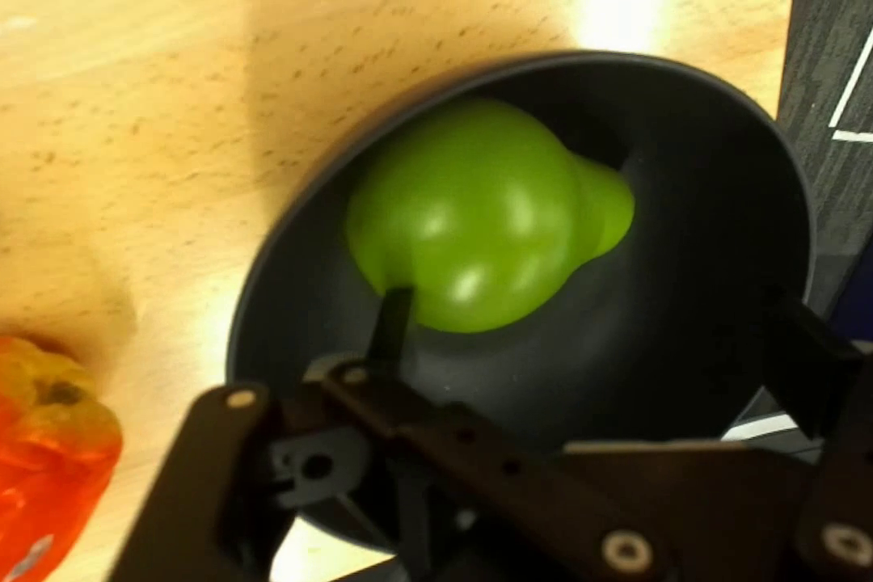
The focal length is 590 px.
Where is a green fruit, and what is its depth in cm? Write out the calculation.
Pixel: (487, 211)
Edges: (377, 291), (560, 144)
Size in pixels = √((560 − 377)² + (291 − 144)²) = 235 px
Real size ≈ 6.5 cm
Depth = focal length × real size ÷ size in pixels = 590 × 6.5 ÷ 235 = 16.3 cm
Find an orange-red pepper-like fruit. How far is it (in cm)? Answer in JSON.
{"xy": [45, 429], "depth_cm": 15.7}
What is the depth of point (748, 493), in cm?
8.6
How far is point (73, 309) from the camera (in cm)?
18.7
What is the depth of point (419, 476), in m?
0.092
